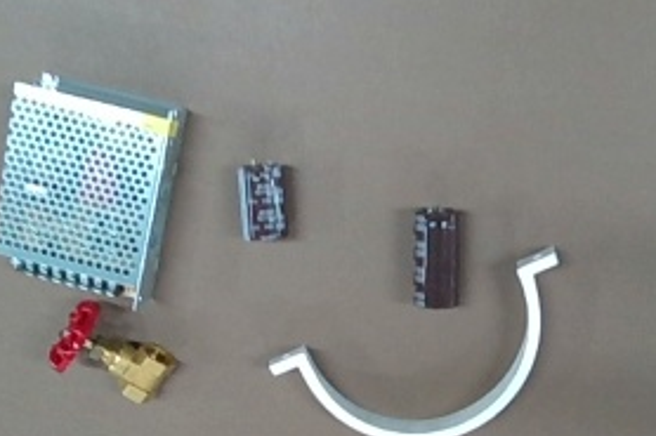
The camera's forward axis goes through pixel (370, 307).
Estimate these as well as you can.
> If the camera's axes are x right, y down, z forward, what are the coordinates of the dark electrolytic capacitor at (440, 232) relative to the camera, in centimetres?
(4.3, -4.7, 56.9)
> What would the coordinates of the perforated metal power supply be in the camera's reference frame (x right, y down, z forward), in centimetres?
(-17.2, -9.4, 56.4)
